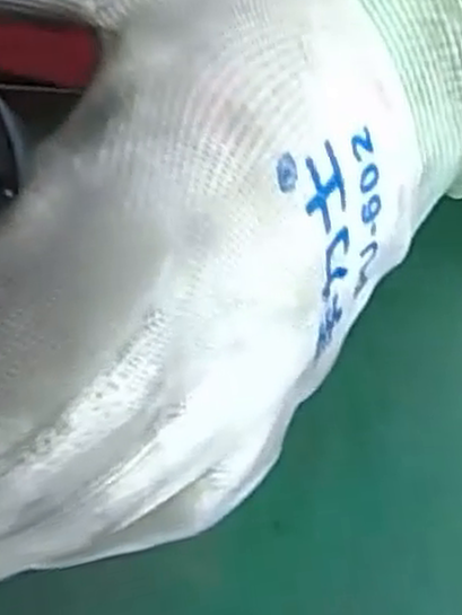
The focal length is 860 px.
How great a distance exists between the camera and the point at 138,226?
0.110 metres

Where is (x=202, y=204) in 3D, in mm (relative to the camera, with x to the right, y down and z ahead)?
(-4, -14, 113)

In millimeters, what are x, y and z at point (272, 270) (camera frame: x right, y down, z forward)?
(6, -6, 125)

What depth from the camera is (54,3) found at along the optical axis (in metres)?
0.135

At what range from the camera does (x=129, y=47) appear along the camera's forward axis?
128 mm

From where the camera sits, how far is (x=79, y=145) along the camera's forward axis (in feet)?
0.372

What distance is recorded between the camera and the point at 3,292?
0.101 metres

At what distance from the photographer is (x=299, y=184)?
0.122m

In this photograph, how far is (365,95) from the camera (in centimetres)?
13.3

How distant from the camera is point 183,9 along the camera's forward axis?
0.128 m

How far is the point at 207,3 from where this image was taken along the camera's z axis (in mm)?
126
